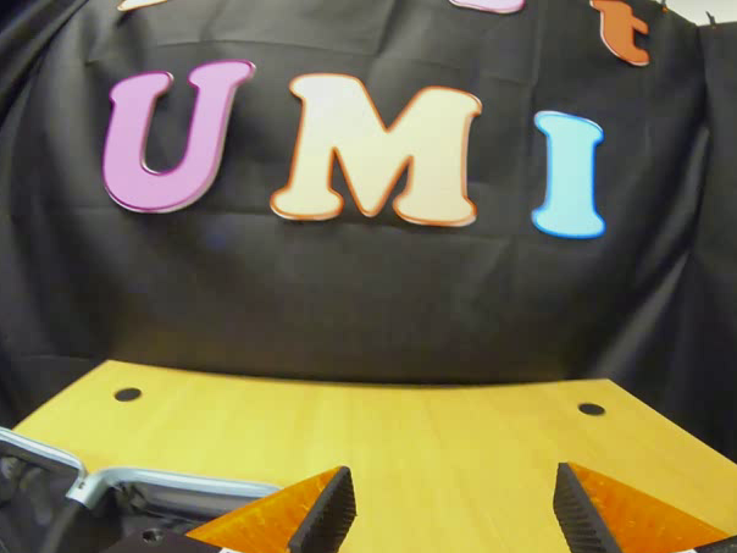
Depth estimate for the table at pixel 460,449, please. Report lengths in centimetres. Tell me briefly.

The table at pixel 460,449 appears at a camera distance of 44.0 centimeters.

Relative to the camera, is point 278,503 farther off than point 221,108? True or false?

false

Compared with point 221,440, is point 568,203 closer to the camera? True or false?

false

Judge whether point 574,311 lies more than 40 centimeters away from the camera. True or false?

true

